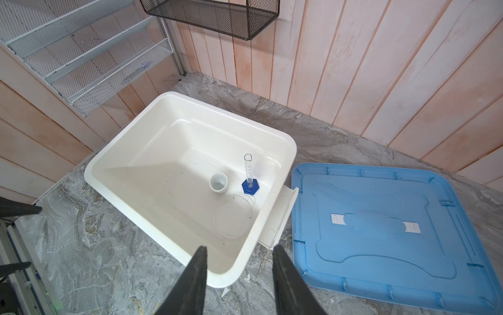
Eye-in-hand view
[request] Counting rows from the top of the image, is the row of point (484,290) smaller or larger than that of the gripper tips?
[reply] larger
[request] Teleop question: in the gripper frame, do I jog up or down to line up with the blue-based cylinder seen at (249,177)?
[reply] down
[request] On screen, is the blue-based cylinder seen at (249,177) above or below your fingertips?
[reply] above
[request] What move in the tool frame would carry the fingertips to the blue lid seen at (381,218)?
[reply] 30.5 cm right, then 19.2 cm down, then 20.9 cm forward
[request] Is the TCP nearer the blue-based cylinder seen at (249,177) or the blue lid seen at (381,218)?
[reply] the blue-based cylinder
